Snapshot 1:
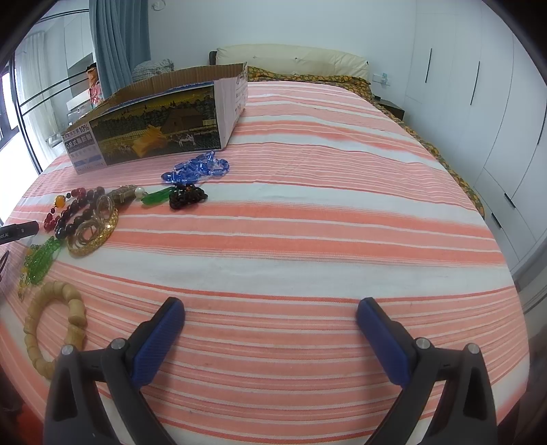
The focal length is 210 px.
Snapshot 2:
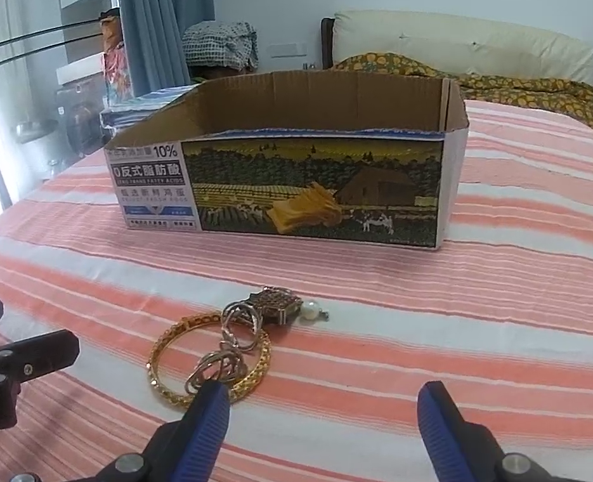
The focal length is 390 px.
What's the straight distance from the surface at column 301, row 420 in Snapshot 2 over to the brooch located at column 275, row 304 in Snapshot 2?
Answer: 0.070m.
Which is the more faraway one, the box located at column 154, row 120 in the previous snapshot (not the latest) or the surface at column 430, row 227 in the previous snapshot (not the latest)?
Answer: The box located at column 154, row 120 in the previous snapshot (not the latest).
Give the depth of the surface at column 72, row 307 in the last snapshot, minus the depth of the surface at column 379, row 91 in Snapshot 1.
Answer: -1.634m.
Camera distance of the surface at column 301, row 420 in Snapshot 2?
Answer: 0.161m.
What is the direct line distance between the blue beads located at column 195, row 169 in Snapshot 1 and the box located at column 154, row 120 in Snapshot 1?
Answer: 0.093m.
